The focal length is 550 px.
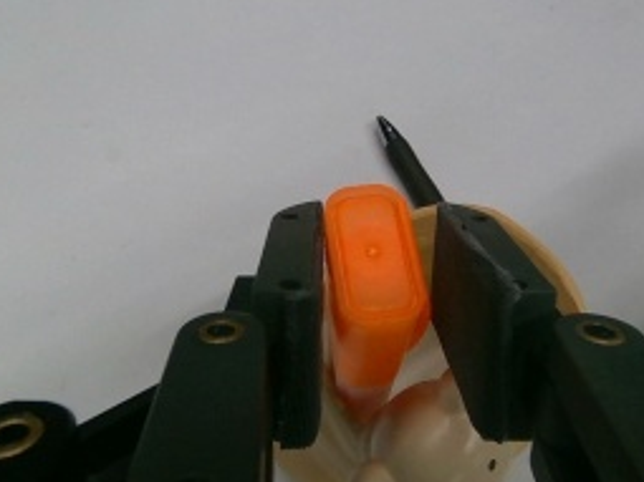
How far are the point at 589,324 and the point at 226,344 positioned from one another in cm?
4.9

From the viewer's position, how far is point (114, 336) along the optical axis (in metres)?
0.201

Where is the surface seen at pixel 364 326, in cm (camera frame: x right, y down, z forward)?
(0.7, 1.4, 8.8)

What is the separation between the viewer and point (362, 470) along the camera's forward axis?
0.102 metres

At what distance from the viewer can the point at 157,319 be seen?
0.206m

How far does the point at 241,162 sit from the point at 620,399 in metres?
0.202

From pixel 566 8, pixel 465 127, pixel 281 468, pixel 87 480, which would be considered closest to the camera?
pixel 87 480

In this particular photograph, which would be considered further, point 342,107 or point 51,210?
point 342,107

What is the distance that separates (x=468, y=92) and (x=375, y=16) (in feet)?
0.219

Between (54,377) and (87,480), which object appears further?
(54,377)

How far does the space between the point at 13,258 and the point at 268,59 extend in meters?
0.146

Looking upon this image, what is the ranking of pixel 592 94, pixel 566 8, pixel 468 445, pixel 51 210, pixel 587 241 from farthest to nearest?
pixel 566 8
pixel 592 94
pixel 587 241
pixel 51 210
pixel 468 445

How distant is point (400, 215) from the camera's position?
101 millimetres

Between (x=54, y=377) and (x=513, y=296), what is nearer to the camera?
(x=513, y=296)

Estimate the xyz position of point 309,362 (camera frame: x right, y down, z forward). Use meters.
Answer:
(-0.002, 0.018, 0.081)

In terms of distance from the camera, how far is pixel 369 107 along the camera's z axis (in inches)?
10.47

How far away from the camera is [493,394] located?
0.081 meters

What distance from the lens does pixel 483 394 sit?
0.270ft

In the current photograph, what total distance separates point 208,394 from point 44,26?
10.31 inches

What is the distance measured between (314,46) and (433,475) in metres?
0.231

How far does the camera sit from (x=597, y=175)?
0.871ft

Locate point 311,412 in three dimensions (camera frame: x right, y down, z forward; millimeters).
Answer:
(-1, 26, 83)

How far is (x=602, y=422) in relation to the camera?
58 mm
